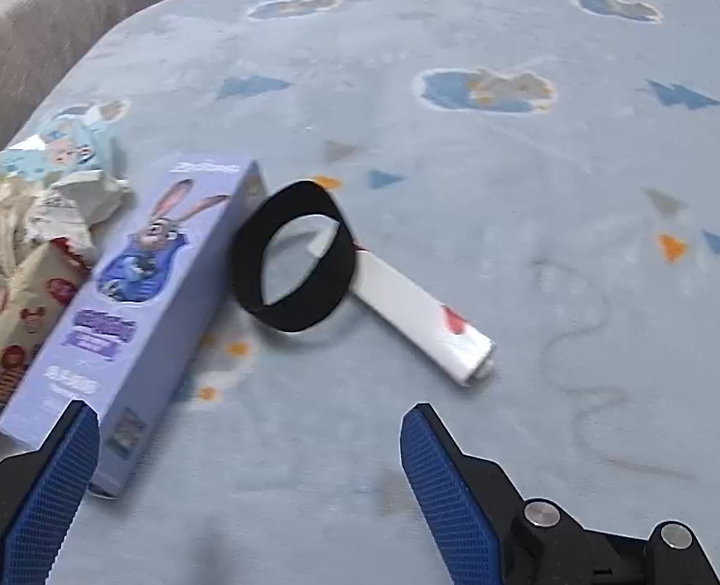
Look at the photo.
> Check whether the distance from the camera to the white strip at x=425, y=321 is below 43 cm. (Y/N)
Y.
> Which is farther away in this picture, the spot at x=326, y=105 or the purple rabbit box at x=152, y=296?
spot at x=326, y=105
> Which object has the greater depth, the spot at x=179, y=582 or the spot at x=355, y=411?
spot at x=355, y=411
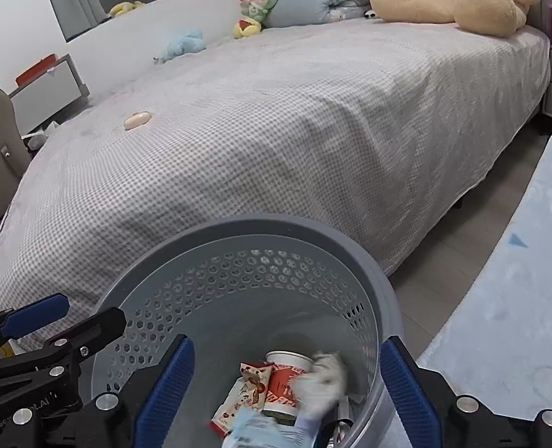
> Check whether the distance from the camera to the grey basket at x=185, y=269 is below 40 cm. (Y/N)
Y.
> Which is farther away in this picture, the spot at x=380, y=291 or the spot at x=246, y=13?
spot at x=246, y=13
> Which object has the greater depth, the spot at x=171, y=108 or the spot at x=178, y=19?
spot at x=178, y=19
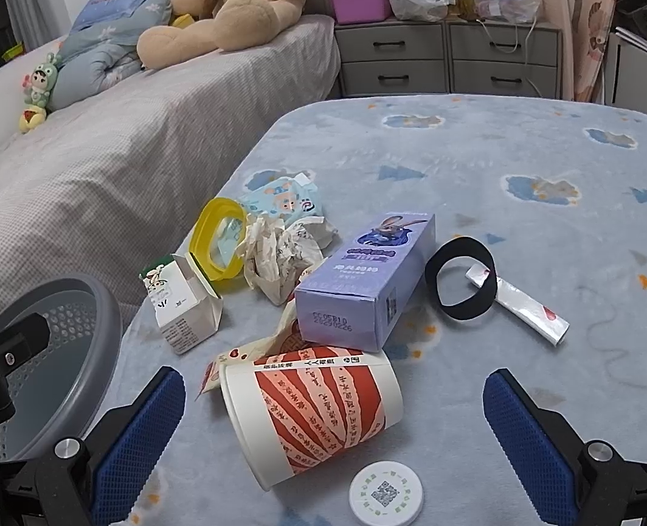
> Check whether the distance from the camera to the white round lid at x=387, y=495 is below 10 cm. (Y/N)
N.
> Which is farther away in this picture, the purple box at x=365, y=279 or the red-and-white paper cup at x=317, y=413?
purple box
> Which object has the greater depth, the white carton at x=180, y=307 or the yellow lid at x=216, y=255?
yellow lid
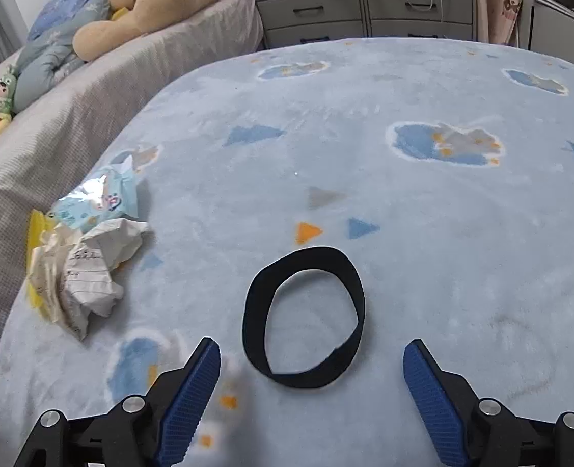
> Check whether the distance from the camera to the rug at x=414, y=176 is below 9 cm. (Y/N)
N.
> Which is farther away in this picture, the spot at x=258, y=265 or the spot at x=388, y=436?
spot at x=258, y=265
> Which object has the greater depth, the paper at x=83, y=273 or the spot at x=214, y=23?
spot at x=214, y=23
